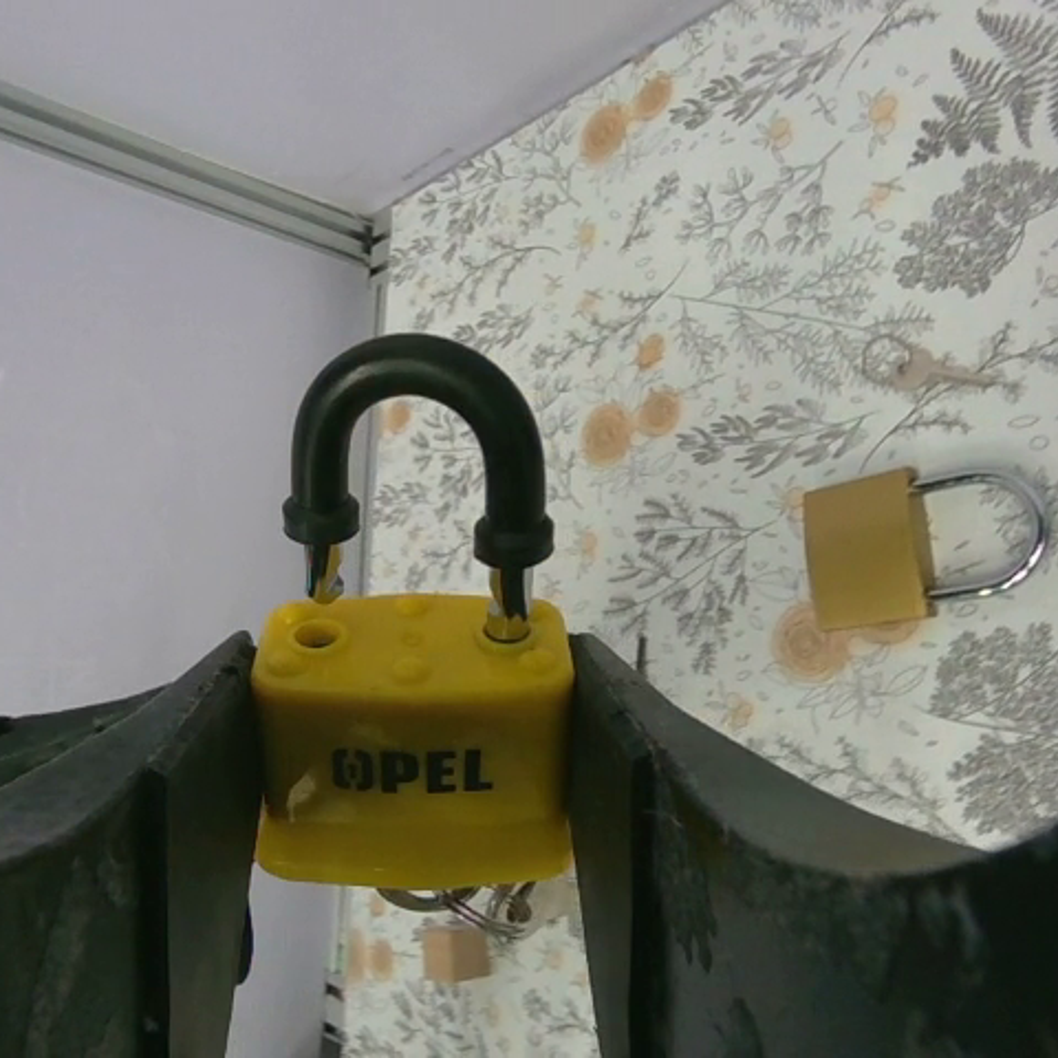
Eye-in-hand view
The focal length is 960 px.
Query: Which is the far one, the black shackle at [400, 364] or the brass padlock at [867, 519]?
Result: the brass padlock
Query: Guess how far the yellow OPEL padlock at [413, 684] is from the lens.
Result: 13 centimeters
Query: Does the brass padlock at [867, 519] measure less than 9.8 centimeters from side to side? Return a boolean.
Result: true
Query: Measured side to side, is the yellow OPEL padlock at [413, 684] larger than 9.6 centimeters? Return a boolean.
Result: false
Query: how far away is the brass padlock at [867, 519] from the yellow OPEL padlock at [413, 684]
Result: 36 centimeters
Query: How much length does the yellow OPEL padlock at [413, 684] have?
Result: 8 centimeters
